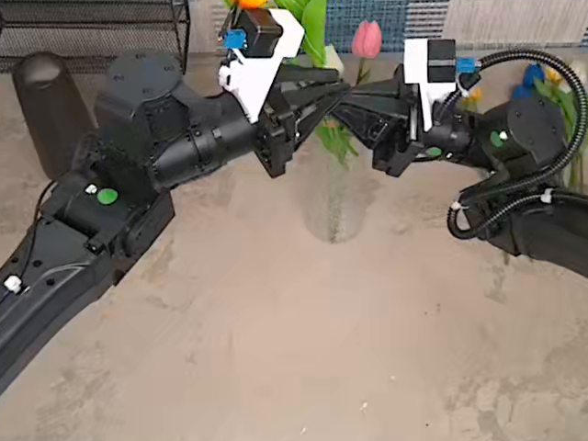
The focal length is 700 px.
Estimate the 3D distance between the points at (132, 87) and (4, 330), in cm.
18.8
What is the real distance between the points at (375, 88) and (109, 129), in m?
0.28
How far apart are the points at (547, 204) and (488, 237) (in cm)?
7.3
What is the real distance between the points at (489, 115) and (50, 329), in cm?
43.1
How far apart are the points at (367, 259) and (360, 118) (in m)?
0.34
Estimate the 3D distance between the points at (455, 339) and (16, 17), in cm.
85.9
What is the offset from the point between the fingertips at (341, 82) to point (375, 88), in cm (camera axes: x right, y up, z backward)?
3.7, -0.4, -3.8
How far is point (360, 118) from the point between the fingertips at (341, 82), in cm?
8.4
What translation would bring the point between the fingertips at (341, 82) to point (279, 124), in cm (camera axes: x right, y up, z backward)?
-5.8, -4.0, 6.7
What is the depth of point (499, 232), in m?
0.69
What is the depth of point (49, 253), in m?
0.50
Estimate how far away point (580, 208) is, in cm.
62.4
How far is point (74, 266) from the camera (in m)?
0.50
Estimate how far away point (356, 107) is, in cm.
68.9
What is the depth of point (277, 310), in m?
0.94
